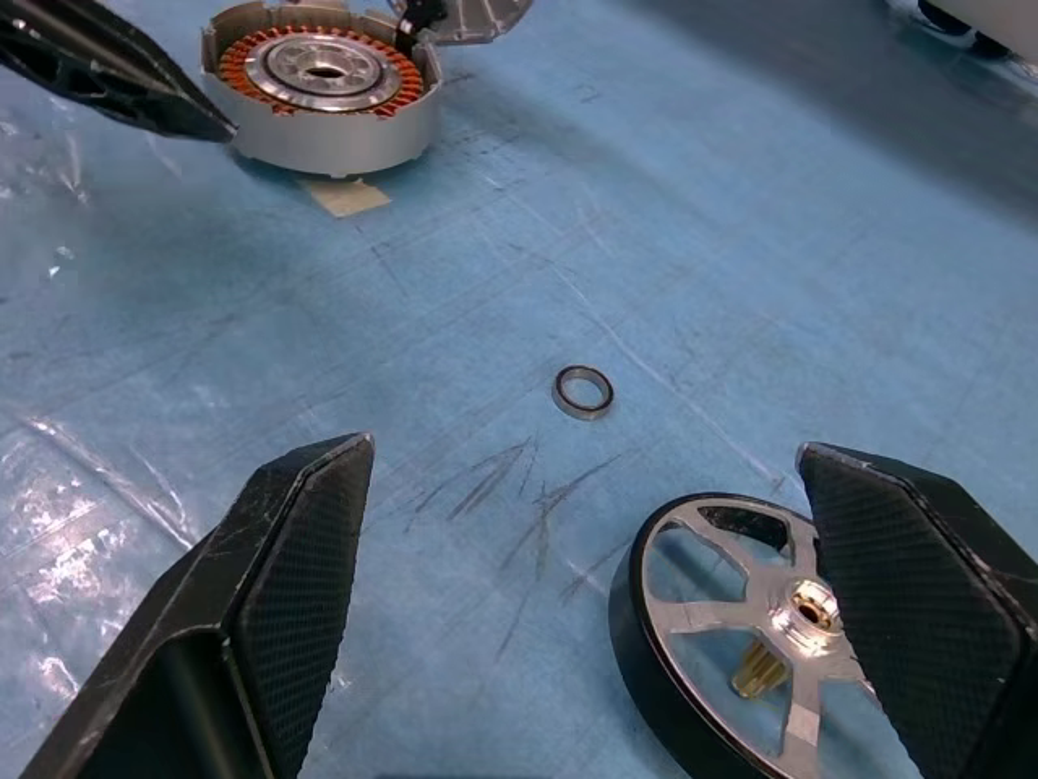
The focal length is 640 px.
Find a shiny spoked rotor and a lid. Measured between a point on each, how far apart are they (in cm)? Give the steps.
Shiny spoked rotor: pixel (294, 68), depth: about 25.0 cm
Lid: pixel (463, 31), depth: about 26.7 cm
Gap across the image: about 7.0 cm
Depth gap = 26.7 - 25.0 = 1.7 cm
Straight-line distance = sqrt(gap across the image^2 + depth gap^2) = sqrt(7.0^2 + 1.7^2) = 7.2 cm
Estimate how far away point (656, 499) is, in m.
0.193
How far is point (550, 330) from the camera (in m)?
0.229
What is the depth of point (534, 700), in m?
0.149
